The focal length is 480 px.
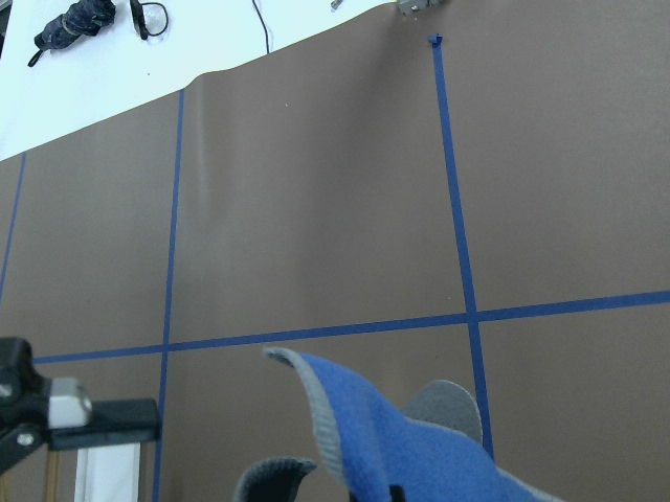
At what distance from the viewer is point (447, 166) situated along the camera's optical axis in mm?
521

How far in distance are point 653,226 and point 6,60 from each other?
4.993 feet

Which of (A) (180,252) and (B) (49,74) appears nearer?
(A) (180,252)

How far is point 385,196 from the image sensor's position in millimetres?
547

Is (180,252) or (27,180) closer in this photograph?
(180,252)

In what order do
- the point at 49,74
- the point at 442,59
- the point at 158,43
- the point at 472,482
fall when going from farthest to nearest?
the point at 49,74 → the point at 158,43 → the point at 442,59 → the point at 472,482

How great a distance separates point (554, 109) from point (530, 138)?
0.120 feet

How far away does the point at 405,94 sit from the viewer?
56.8cm

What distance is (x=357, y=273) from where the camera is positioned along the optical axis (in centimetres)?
53.9

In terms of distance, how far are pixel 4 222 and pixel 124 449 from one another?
0.536 metres

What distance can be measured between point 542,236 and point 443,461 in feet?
1.060

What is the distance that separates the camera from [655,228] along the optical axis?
41.8 centimetres

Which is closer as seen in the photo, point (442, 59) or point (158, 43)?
point (442, 59)

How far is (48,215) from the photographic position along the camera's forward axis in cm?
83.9

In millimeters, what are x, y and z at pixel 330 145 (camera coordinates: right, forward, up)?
(-7, 601, 129)

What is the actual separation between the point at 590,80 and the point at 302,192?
334 mm

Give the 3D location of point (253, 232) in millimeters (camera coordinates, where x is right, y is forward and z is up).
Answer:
(-106, 621, 22)

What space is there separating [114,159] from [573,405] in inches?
29.02

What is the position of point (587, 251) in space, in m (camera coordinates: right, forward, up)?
(0.228, 0.438, -0.002)

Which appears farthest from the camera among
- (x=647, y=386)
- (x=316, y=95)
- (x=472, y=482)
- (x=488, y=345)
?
(x=316, y=95)

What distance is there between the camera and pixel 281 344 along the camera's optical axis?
0.561 meters

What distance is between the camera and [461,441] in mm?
210

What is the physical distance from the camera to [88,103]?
3.456ft
